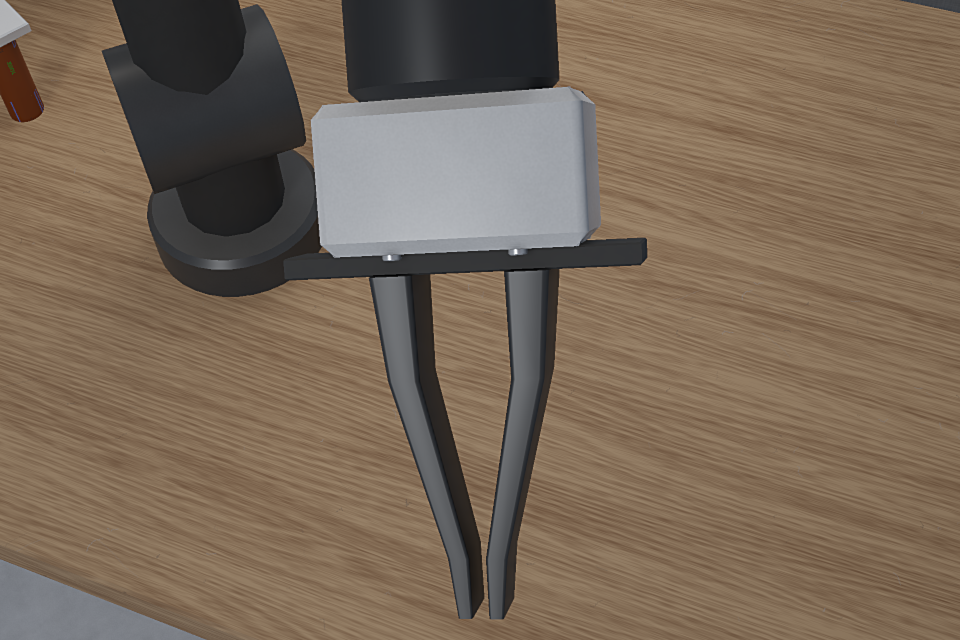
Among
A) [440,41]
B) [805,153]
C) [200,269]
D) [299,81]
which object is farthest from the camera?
[299,81]

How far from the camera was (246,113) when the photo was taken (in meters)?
0.67

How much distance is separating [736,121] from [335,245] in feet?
1.87

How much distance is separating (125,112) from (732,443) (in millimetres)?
377

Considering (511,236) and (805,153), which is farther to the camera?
(805,153)

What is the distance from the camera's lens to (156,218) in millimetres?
762

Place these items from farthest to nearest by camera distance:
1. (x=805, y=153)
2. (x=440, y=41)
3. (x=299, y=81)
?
(x=299, y=81) > (x=805, y=153) > (x=440, y=41)

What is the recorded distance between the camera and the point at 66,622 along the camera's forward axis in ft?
4.32

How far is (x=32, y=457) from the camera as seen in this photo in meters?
0.70

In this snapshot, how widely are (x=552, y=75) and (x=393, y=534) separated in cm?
39.8

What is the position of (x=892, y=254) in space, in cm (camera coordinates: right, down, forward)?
(25.7, -4.1, 77.2)

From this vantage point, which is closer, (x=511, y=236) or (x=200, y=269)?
(x=511, y=236)

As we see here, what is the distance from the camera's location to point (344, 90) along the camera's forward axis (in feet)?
2.87

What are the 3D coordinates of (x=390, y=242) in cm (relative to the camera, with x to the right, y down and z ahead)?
(-2.3, -2.0, 32.4)

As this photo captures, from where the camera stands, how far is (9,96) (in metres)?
0.85

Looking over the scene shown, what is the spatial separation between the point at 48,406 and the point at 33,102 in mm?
248

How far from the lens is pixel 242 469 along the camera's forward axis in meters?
0.70

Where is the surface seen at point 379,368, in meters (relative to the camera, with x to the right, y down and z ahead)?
(-0.060, 0.029, 0.733)

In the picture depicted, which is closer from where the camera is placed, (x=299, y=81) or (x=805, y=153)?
(x=805, y=153)

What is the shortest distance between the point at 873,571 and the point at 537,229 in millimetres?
414

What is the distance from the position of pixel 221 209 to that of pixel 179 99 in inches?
3.50

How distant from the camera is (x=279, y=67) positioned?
67.2cm

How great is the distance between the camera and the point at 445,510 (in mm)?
339
